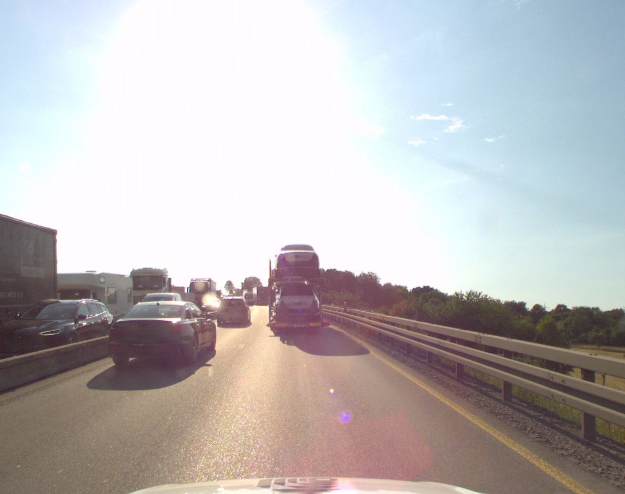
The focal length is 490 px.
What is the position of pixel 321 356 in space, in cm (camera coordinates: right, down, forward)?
(19, 276, 1235)

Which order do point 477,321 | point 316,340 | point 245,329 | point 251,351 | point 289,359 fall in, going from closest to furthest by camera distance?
point 289,359
point 251,351
point 316,340
point 245,329
point 477,321

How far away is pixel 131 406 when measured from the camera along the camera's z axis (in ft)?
21.4

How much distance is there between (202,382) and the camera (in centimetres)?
849

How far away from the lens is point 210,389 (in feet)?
25.5

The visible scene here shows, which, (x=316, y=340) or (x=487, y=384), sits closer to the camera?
(x=487, y=384)

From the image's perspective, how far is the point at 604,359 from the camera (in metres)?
4.95

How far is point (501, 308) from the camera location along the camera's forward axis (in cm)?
7944

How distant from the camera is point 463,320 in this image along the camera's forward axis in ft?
246

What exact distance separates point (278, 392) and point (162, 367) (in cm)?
397

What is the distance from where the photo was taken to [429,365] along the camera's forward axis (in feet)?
34.3

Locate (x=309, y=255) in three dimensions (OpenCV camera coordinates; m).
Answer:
(-0.17, 0.37, 19.69)

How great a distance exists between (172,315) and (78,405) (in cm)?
382

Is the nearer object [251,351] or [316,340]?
[251,351]

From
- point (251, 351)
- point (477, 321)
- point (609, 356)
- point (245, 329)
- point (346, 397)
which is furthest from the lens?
point (477, 321)

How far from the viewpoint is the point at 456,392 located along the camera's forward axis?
24.9 ft

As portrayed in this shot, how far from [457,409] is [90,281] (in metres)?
19.1

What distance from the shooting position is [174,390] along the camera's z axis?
7.85m

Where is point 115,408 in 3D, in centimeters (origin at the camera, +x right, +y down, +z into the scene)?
(-268, 216, 638)

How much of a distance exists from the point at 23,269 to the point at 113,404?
10831mm

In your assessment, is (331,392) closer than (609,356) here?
No

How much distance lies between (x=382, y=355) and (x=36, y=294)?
38.1 feet

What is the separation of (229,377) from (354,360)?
3465 millimetres
